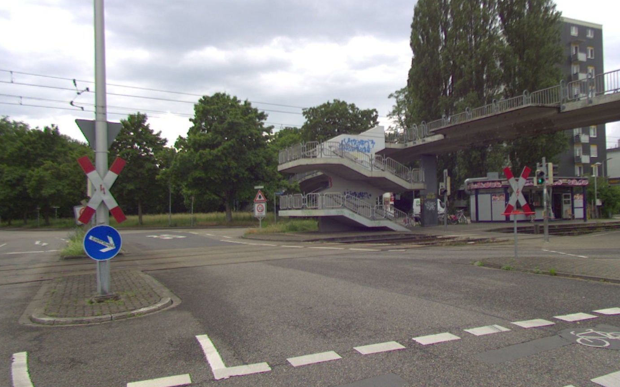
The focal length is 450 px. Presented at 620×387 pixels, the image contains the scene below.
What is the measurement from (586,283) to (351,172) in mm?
18979

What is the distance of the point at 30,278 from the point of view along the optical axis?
1246 centimetres

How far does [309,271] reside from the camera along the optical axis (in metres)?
10.8

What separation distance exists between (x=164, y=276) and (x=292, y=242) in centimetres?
1141

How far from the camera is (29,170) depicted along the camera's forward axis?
6598 centimetres

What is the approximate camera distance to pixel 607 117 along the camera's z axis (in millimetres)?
19368

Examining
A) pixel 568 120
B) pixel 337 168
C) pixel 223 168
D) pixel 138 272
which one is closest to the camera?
pixel 138 272

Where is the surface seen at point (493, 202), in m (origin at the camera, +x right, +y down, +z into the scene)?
(13.84, 0.69, 32.70)

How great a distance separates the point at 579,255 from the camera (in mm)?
11866

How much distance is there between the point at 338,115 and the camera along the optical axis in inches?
2165

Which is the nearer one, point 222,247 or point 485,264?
point 485,264

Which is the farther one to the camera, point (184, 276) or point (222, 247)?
point (222, 247)

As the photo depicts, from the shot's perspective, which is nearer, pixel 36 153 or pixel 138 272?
pixel 138 272

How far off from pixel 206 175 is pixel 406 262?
116 feet

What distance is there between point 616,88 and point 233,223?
38318 millimetres

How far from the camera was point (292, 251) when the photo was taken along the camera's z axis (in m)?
17.9

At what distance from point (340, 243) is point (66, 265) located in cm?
1159

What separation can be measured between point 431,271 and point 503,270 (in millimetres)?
1640

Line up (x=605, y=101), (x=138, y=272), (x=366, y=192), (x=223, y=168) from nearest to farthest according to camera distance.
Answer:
(x=138, y=272) → (x=605, y=101) → (x=366, y=192) → (x=223, y=168)

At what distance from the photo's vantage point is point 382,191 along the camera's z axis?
29.4 metres

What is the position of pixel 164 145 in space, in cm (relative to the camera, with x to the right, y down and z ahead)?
(-1571, -503, 4988)

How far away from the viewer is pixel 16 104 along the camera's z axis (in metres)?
15.3

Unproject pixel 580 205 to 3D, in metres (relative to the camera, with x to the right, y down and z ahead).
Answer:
(21.89, 0.92, 34.68)
